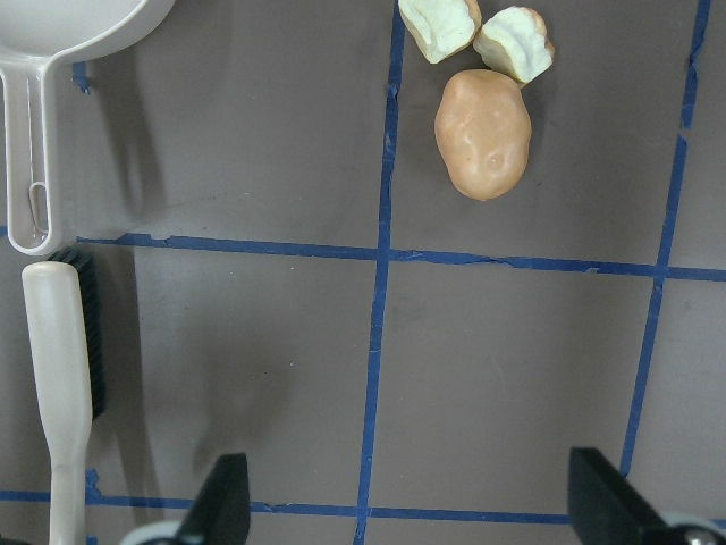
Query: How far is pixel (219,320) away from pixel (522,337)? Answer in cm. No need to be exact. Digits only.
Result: 26
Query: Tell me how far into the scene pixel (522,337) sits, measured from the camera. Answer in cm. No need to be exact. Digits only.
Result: 45
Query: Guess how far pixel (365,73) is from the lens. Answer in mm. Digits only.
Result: 409
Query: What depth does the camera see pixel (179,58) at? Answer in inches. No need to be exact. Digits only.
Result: 16
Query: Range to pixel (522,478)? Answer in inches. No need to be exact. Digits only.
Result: 19
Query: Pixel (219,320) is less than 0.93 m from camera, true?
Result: yes
